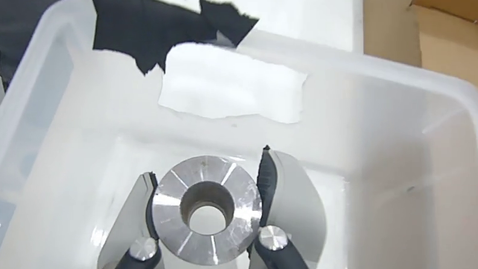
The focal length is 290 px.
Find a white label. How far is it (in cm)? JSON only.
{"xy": [233, 88], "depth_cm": 14.7}
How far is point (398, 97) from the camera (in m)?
0.13
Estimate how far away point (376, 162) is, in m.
0.18
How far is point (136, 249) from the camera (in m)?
0.09
